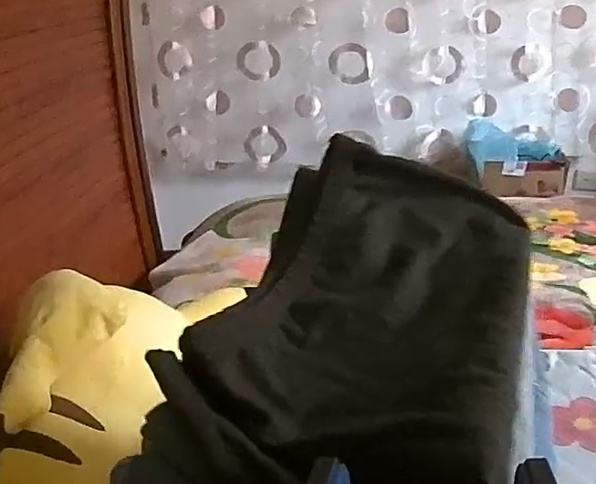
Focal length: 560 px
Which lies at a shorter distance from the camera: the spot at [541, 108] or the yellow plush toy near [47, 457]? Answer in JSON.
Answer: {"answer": "yellow plush toy near [47, 457]"}
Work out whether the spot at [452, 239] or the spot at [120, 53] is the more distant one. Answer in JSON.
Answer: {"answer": "spot at [120, 53]"}
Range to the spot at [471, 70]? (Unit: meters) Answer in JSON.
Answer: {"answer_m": 1.86}
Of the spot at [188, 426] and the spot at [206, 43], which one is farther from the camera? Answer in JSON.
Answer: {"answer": "spot at [206, 43]"}
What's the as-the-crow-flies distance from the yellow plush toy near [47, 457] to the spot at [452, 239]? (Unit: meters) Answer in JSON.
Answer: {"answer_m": 0.37}
